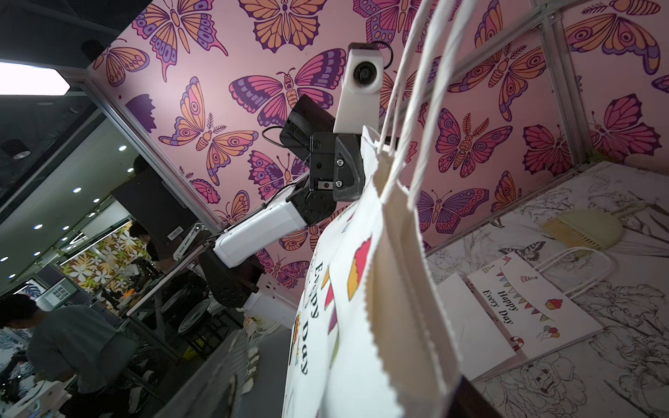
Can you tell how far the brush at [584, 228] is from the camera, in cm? 54 cm
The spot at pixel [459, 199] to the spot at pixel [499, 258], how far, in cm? 21 cm
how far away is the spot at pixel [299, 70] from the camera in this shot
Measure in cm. 63 cm
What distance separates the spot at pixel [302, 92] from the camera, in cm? 65 cm
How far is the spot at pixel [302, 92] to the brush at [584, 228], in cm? 72 cm
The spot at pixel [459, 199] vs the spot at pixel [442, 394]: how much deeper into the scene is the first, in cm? 72 cm
